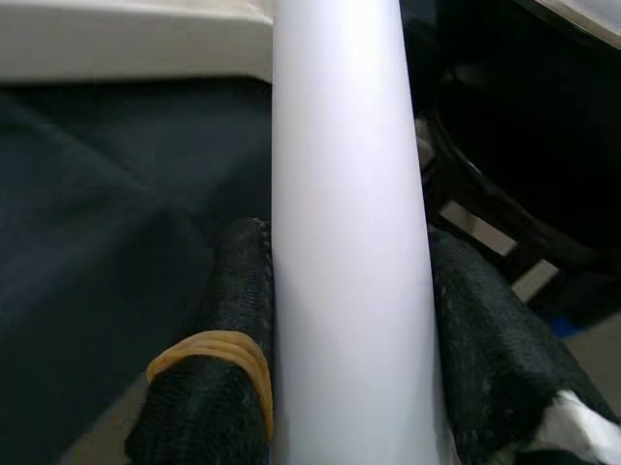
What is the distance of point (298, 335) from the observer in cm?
7.0

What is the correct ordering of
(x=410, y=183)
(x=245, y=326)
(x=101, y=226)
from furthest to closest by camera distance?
(x=101, y=226) → (x=410, y=183) → (x=245, y=326)

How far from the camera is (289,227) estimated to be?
0.079m

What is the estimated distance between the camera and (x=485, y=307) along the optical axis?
0.062 m

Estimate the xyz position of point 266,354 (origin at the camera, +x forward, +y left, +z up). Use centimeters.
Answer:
(6.2, 0.7, -2.0)

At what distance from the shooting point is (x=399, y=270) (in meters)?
0.072

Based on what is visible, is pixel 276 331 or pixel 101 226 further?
pixel 101 226

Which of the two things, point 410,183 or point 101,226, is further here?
point 101,226

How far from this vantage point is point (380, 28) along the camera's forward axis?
3.76 inches

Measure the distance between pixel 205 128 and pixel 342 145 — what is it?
14.1 centimetres

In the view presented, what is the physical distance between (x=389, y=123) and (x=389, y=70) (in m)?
0.015

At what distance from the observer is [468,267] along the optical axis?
7.2cm

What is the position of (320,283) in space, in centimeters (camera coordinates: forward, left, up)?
(7.1, -0.2, -1.0)

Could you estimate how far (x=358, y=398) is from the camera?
6.3 cm

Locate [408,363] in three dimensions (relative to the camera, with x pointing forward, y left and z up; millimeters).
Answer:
(66, -17, -23)

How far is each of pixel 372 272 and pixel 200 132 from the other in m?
0.157

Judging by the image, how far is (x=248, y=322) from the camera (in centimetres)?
6.2

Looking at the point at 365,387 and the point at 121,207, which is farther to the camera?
the point at 121,207

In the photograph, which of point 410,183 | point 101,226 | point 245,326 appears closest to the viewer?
point 245,326

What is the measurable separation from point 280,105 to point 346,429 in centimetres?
7.0

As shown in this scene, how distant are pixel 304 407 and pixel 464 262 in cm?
3.9

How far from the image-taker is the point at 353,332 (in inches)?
2.63

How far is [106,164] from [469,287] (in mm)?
152
